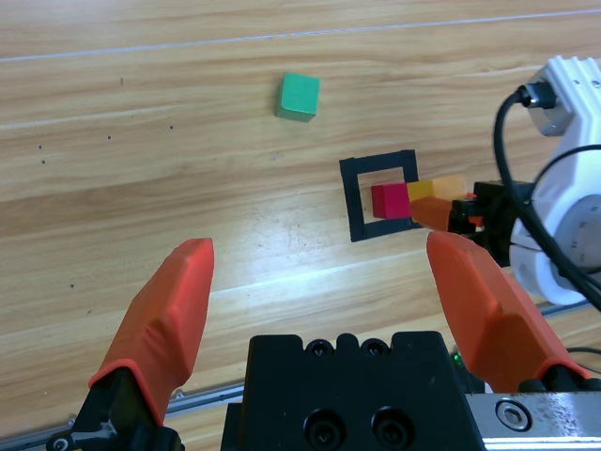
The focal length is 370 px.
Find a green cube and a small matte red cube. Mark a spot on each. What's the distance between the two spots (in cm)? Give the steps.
Green cube: pixel (299, 89), depth ≈ 39.9 cm
Small matte red cube: pixel (389, 197), depth ≈ 42.4 cm
Gap in the image plane ≈ 15.5 cm
Depth gap = 42.4 − 39.9 = 2.5 cm
Distance = √(gap in the image plane² + depth gap²) = √(15.5² + 2.5²) = 15.7 cm
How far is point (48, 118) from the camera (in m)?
0.389
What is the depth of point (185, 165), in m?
0.419
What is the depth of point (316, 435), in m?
0.063
